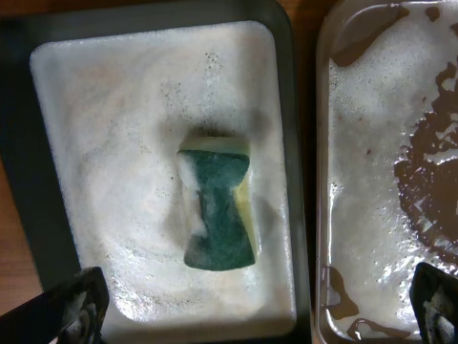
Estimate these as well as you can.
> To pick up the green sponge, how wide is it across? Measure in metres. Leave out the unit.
0.047
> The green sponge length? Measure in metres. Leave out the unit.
0.094
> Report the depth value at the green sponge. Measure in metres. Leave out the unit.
0.203
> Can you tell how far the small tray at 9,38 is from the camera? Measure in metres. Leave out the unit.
0.192
